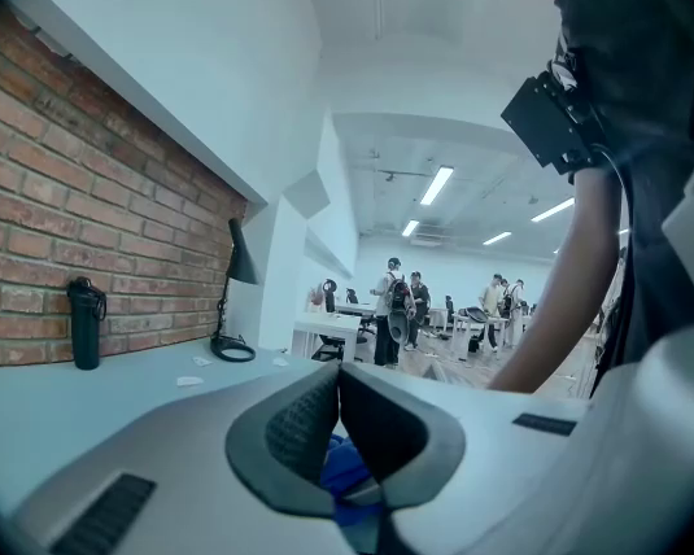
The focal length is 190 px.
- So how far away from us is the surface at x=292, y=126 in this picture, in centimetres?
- 93.0cm
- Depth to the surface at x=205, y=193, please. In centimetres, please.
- 63.0cm
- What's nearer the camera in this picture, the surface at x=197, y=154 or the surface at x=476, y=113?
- The surface at x=197, y=154
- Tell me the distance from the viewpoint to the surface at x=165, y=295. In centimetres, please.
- 52.3cm
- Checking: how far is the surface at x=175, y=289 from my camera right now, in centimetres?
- 56.5cm
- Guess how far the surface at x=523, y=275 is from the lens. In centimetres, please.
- 442.5cm
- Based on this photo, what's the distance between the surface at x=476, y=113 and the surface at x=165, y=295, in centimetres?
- 195.9cm
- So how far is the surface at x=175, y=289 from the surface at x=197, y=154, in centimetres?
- 47.9cm
